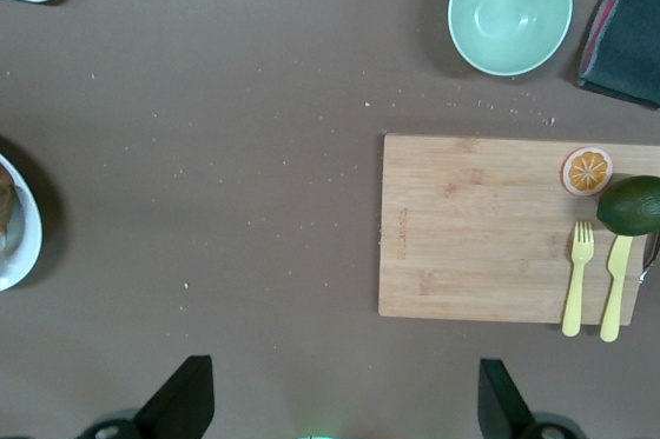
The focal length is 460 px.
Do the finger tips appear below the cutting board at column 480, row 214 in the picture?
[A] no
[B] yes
[B] yes
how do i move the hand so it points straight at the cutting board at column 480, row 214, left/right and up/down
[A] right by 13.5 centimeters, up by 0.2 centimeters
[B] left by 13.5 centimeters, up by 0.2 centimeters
[A] right by 13.5 centimeters, up by 0.2 centimeters
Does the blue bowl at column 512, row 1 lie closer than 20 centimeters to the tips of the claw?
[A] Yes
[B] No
[B] No
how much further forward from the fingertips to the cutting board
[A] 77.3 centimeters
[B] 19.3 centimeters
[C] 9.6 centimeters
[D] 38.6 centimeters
[D] 38.6 centimeters
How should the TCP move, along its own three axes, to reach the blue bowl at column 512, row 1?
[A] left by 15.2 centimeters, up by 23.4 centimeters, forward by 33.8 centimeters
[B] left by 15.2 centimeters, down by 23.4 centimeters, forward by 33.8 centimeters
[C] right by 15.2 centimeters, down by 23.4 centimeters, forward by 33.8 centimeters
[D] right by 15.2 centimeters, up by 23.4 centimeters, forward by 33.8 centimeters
[D] right by 15.2 centimeters, up by 23.4 centimeters, forward by 33.8 centimeters
